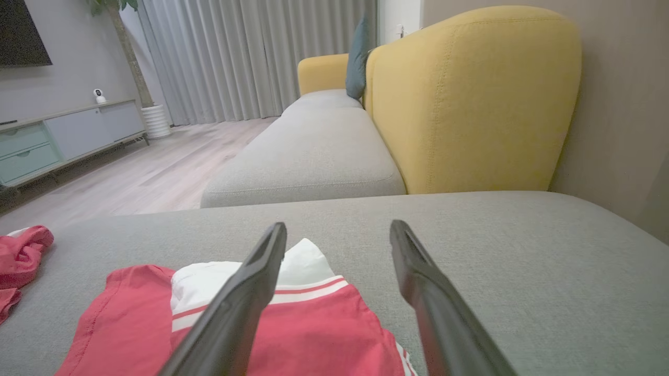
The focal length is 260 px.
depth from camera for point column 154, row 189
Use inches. 65.0 in.
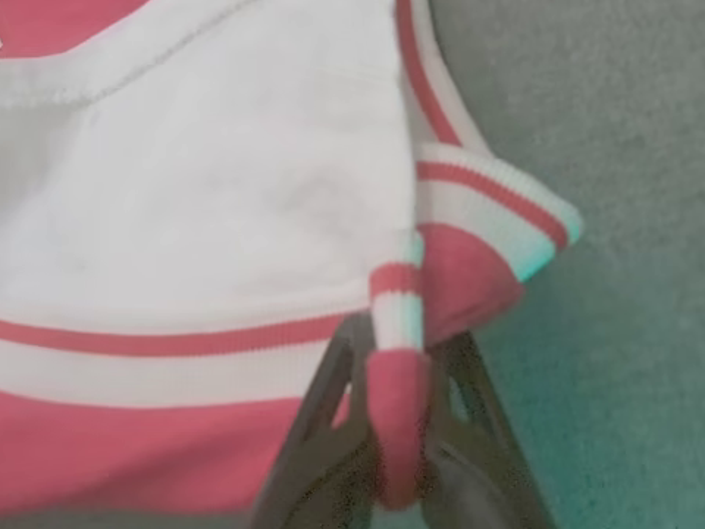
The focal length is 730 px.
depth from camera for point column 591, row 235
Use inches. 5.5 in.
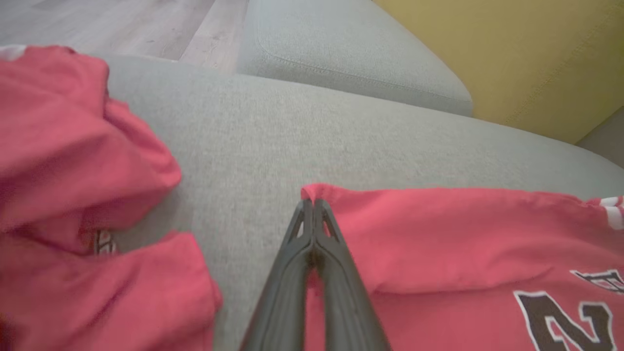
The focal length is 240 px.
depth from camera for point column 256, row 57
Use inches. 17.5 in.
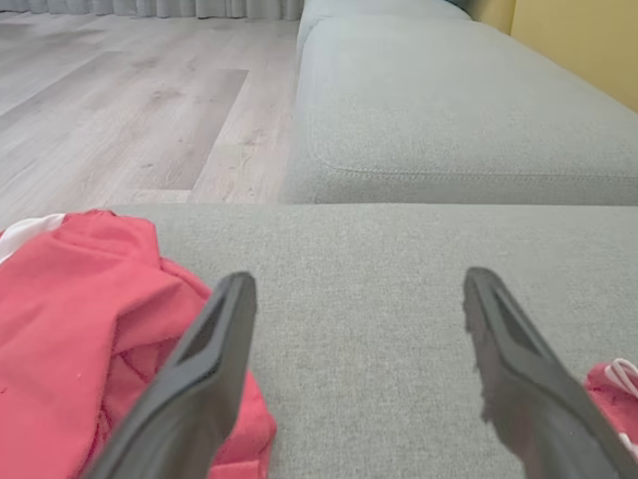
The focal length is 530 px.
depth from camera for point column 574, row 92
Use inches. 33.9 in.
